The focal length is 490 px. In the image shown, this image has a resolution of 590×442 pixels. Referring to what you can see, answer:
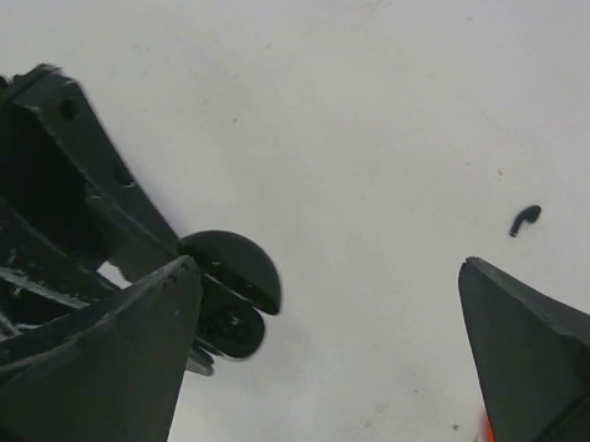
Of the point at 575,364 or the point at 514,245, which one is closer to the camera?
the point at 575,364

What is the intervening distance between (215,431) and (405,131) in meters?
0.28

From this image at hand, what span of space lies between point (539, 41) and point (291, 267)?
331 mm

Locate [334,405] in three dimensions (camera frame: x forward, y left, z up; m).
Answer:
(0.341, -0.028, -0.129)

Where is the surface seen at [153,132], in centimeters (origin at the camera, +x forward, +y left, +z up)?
(43.6, 12.3, 7.8)

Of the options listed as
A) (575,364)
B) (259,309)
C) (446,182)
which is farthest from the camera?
(446,182)

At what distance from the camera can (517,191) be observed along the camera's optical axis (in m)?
0.39

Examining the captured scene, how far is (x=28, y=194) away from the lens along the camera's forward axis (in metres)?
0.19

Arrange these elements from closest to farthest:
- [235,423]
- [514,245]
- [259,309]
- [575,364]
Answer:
[575,364] → [259,309] → [235,423] → [514,245]

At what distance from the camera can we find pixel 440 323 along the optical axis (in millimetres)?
357

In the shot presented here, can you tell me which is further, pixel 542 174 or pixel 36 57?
pixel 36 57

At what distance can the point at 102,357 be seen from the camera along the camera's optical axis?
0.09 meters

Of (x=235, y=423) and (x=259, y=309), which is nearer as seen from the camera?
(x=259, y=309)

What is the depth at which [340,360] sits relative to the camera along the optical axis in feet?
1.15

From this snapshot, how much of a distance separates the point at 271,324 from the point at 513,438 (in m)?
0.27

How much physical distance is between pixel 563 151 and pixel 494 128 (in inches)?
2.46

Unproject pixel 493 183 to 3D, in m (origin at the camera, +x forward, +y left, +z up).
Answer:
(0.398, -0.169, 0.032)

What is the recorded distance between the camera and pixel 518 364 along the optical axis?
0.10m

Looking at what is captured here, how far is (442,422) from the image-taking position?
33.1 centimetres

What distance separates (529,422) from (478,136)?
361 mm

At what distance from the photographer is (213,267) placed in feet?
0.60

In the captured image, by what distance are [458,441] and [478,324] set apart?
0.793 feet

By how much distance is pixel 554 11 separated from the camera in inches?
18.37
